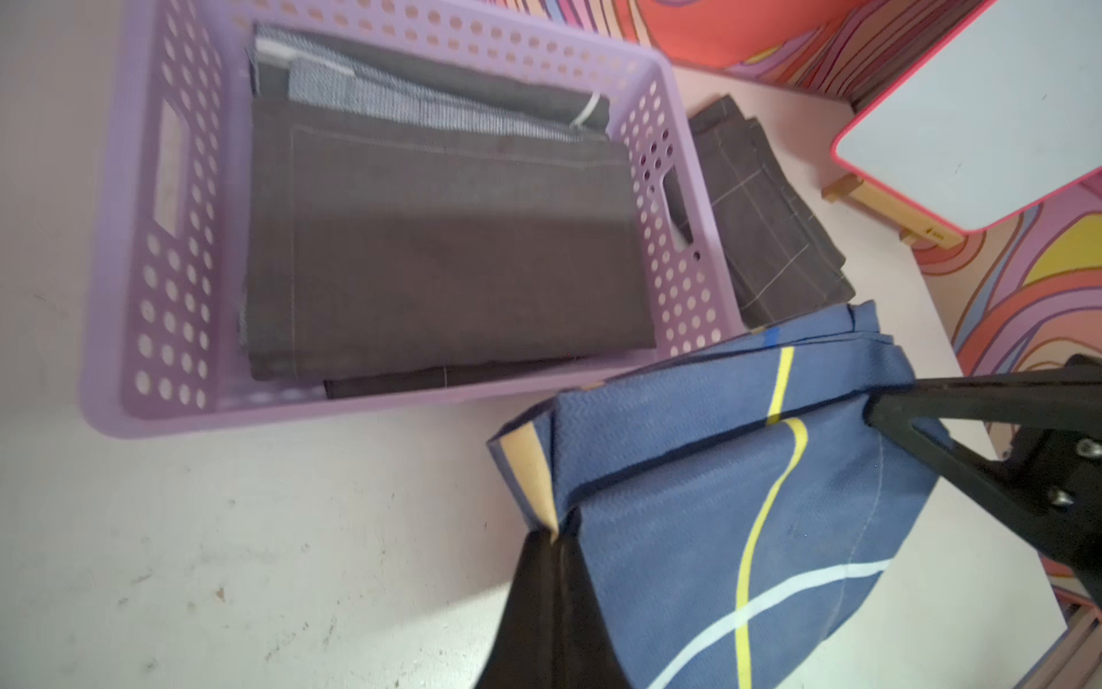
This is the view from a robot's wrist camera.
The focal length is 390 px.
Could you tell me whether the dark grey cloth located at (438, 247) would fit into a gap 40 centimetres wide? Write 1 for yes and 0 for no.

1

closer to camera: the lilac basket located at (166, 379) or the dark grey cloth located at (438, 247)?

the lilac basket

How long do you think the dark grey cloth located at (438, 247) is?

about 26.6 centimetres

